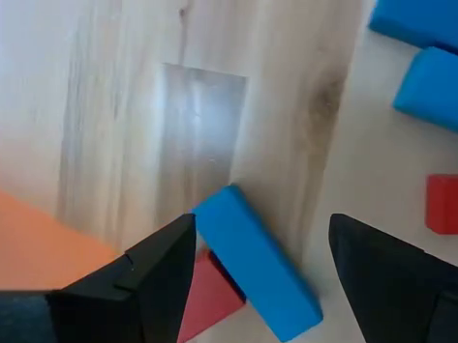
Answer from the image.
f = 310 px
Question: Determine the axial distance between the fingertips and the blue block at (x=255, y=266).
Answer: 2.1 centimetres

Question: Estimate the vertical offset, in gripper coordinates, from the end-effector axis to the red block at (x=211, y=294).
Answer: down: 4.6 centimetres

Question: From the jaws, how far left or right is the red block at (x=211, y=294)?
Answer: left: 2.0 centimetres

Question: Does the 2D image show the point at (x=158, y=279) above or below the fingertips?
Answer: below

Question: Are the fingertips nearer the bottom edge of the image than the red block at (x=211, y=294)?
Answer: no

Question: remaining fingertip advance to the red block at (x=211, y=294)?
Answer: 2.2 centimetres

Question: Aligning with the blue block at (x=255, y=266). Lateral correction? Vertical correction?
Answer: left: 0.0 centimetres, then down: 3.0 centimetres

